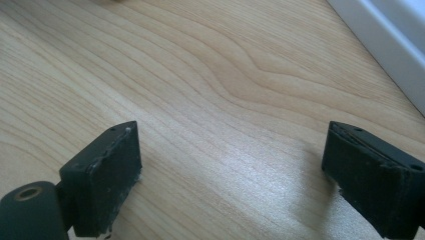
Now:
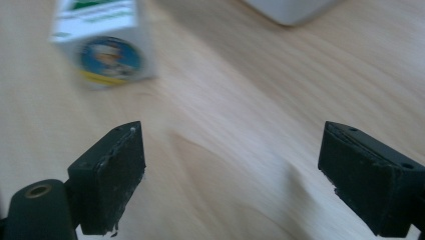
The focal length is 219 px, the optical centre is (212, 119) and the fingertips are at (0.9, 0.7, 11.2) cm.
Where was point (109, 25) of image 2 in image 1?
out of view
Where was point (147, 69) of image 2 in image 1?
out of view
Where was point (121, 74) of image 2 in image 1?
out of view
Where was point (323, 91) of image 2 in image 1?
[148, 56]
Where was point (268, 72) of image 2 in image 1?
[90, 46]
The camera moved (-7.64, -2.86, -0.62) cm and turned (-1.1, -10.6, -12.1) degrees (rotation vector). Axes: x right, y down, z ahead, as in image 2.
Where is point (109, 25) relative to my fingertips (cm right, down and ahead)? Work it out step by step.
In image 1: out of view, so can't triangulate
Depth ≈ 12.8 cm
Right of the camera = (x - centre x) × depth / focal length = (109 - 212) × 12.8 / 219 = -6.0 cm
Down from the camera = (y - centre y) × depth / focal length = (25 - 119) × 12.8 / 219 = -5.5 cm
From the fingertips = (right, down, depth) - fingertips = (-6.0, -5.5, 12.8) - (0.9, 0.7, 11.2) = (-6.9, -6.2, 1.6) cm
Between the fingers? no
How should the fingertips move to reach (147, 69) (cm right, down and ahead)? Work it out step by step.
In image 1: out of view, so can't triangulate
Depth ≈ 15.5 cm
Right of the camera = (x - centre x) × depth / focal length = (147 - 212) × 15.5 / 219 = -4.6 cm
Down from the camera = (y - centre y) × depth / focal length = (69 - 119) × 15.5 / 219 = -3.5 cm
From the fingertips = (right, down, depth) - fingertips = (-4.6, -3.5, 15.5) - (0.9, 0.7, 11.2) = (-5.5, -4.2, 4.3) cm
Between the fingers? no
